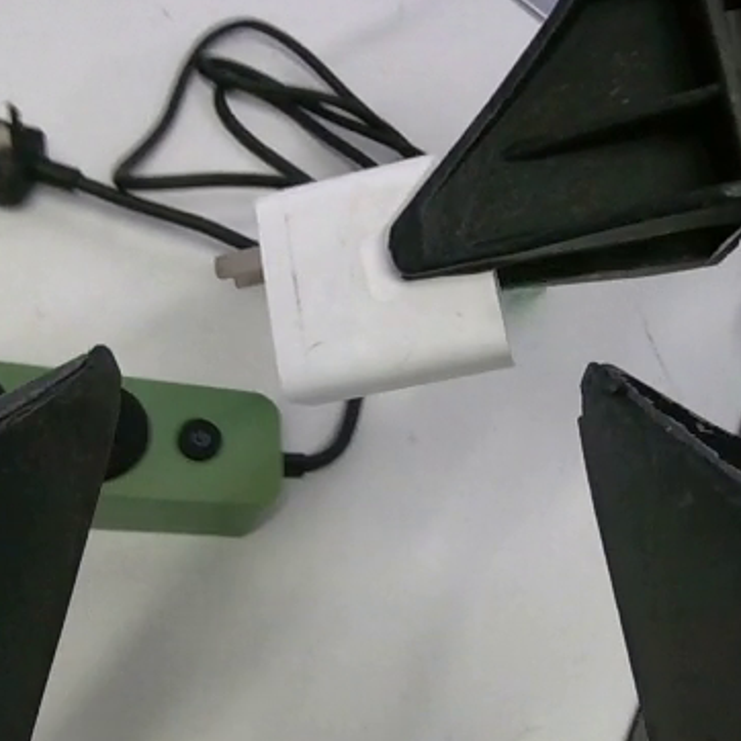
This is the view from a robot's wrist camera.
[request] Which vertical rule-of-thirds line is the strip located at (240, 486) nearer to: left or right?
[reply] Left.
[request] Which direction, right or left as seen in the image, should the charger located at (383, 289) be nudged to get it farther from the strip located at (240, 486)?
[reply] Right.
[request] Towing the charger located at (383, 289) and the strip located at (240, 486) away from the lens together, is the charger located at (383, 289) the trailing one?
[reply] Yes.
